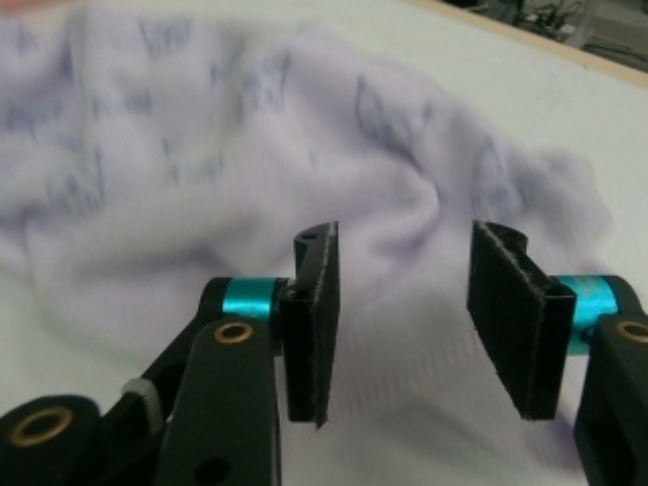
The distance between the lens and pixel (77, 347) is 7 inches.
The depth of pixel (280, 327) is 3 inches.
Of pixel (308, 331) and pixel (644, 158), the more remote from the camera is pixel (644, 158).
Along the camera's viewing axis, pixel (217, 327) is 3 inches out.
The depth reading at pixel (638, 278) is 8 inches.
